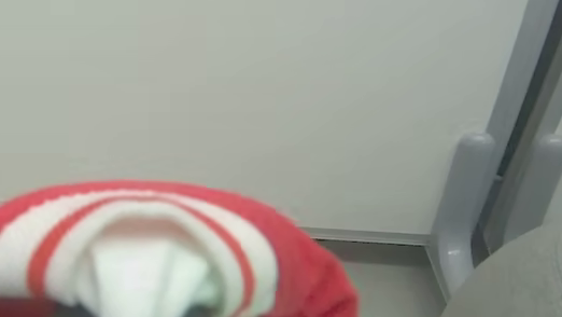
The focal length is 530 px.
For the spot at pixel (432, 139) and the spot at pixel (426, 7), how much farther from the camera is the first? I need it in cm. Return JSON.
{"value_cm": 9.3}
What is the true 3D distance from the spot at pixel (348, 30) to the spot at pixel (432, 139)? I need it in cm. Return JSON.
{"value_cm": 17.7}
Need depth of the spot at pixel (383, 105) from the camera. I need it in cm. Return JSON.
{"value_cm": 67.2}
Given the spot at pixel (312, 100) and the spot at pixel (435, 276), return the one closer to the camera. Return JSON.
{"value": "spot at pixel (312, 100)"}
